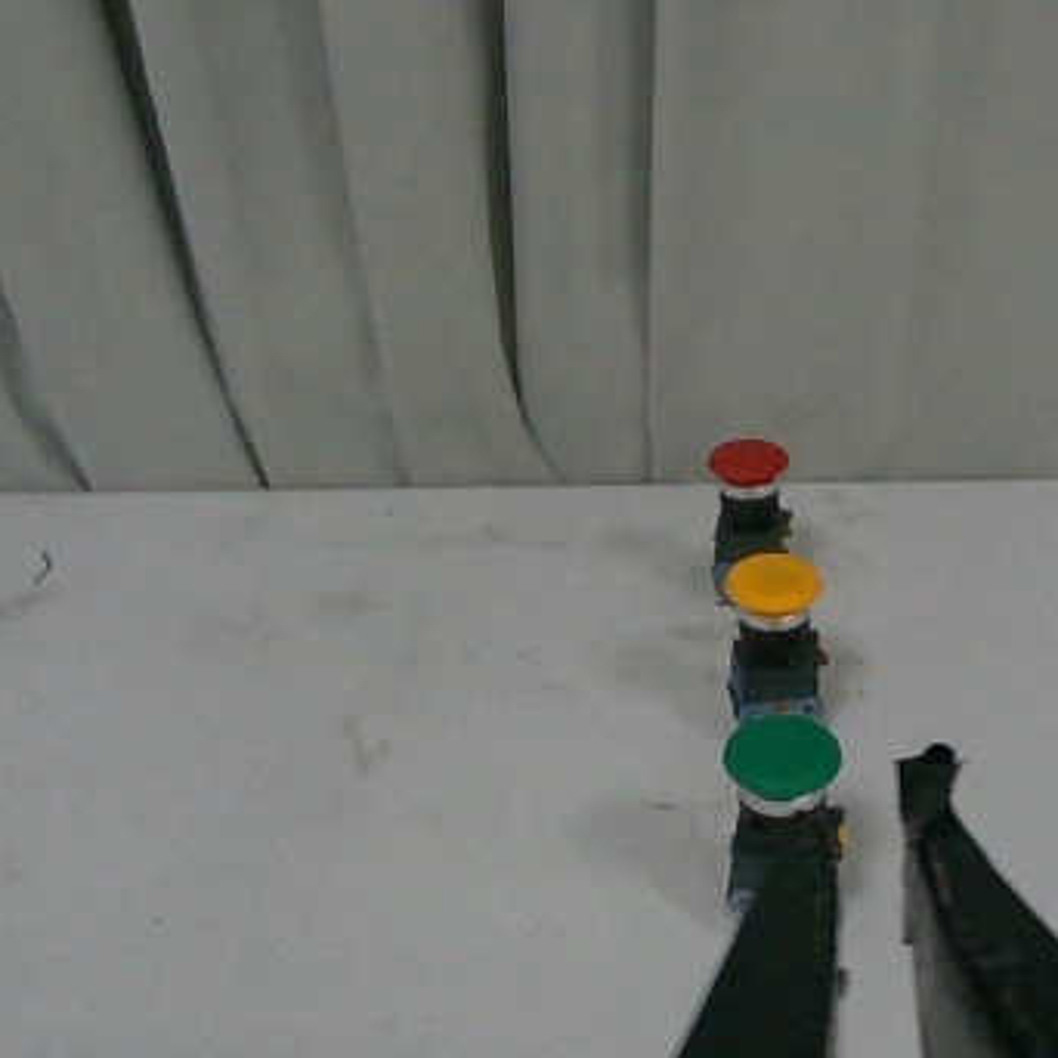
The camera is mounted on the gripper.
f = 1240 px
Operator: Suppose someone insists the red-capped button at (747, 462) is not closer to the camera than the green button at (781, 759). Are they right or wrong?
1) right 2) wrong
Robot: 1
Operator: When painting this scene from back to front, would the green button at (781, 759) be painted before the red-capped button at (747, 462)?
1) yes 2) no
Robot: 2
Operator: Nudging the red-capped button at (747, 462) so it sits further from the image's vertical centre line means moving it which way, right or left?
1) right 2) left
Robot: 1
